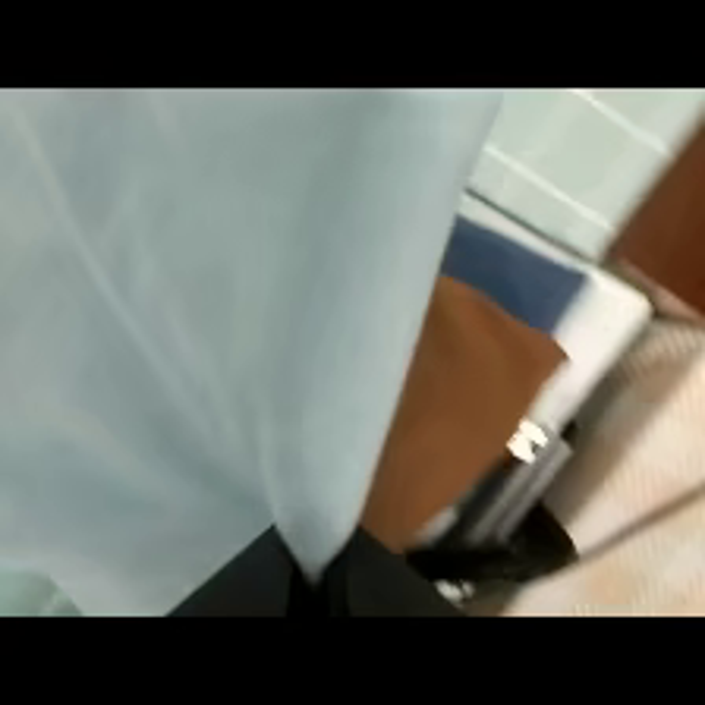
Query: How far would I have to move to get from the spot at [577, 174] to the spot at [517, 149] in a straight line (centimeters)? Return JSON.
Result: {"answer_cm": 4.3}
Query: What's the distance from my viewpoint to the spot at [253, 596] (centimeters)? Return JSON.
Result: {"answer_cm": 13.9}
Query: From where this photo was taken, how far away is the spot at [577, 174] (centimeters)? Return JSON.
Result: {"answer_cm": 44.6}
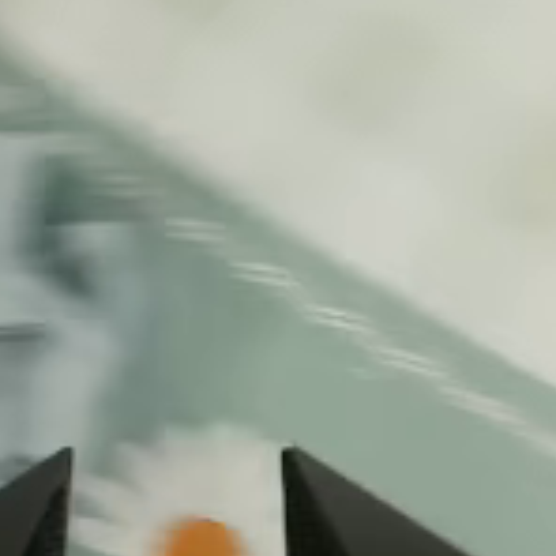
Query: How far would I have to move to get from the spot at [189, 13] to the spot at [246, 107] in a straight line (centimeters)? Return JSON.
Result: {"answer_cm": 4.2}
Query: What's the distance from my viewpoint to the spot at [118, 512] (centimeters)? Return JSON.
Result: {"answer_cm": 37.2}
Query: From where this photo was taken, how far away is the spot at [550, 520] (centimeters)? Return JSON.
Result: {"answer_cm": 34.7}
